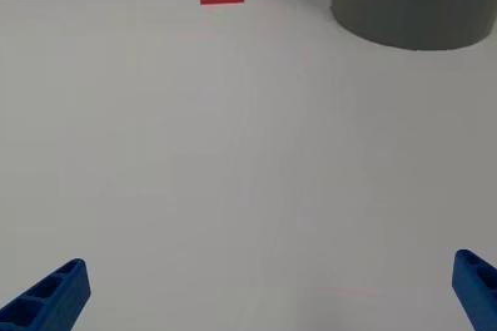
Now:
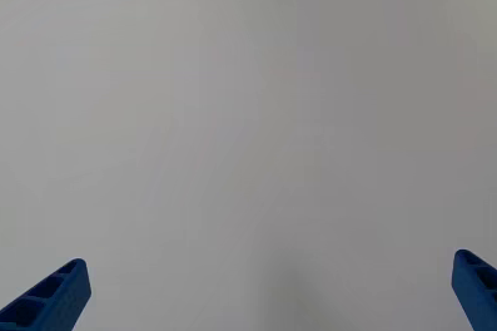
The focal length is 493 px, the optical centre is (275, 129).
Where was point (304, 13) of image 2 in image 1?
[382, 117]
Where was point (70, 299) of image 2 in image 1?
on the gripper
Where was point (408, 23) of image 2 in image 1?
[492, 151]
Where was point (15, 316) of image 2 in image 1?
on the gripper
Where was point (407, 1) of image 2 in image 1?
[490, 124]
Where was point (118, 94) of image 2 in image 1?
[185, 180]
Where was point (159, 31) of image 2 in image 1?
[229, 109]
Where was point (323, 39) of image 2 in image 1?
[403, 154]
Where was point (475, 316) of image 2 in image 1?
on the gripper
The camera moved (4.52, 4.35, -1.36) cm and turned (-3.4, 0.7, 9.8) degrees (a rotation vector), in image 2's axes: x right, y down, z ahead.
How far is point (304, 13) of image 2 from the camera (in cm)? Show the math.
Same point in image 1: (382, 117)
Lens distortion: small
Without the rotation = (382, 117) rotated by (3.4, -0.7, -9.8) degrees = (370, 70)
Disparity in x = 370 - 304 = 66 px
Pixels from centre = 370 - 275 = 95 px
Depth = (focal length × move right - pixels from centre × move ahead) / disparity = (493 × 4.52 - 95 × (-1.36)) / 66 = (2228.36 - (-129.2)) / 66 = 2357.56 / 66 = 35.7 cm
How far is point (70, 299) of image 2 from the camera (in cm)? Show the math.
Same point in image 1: it moves with the camera, so can't triangulate
Depth by eye ≈ 12.9 cm
